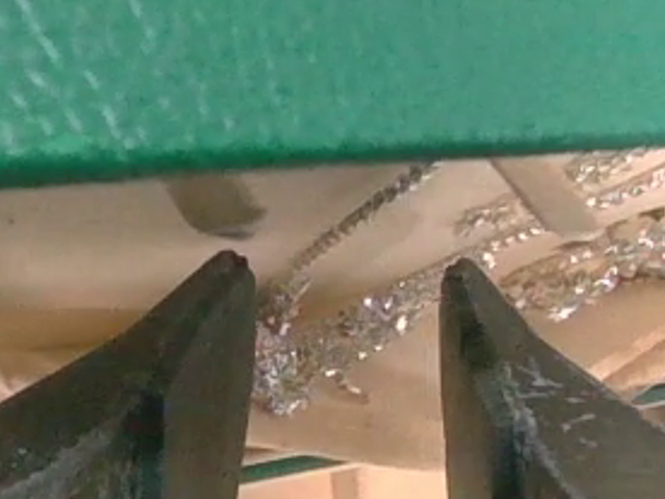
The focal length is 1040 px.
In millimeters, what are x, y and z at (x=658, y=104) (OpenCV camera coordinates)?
(23, -10, 73)

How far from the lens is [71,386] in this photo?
9.8 cm

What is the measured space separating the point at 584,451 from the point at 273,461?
163mm

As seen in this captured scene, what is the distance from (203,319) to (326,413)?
95 mm

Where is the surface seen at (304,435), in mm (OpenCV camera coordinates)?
(-5, 36, 209)

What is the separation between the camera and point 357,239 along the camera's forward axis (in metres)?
0.175

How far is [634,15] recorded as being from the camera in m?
0.074

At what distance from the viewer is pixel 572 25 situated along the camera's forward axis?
0.234 ft

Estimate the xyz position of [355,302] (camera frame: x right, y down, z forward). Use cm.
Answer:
(0.5, 0.9, 19.4)

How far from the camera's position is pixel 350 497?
0.248 meters

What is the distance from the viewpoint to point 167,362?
0.103 meters

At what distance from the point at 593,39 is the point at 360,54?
18 millimetres

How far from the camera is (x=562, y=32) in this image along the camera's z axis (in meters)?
0.071

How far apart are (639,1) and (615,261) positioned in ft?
0.463

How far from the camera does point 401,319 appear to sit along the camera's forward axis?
0.193 meters

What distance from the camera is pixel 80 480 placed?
73 millimetres
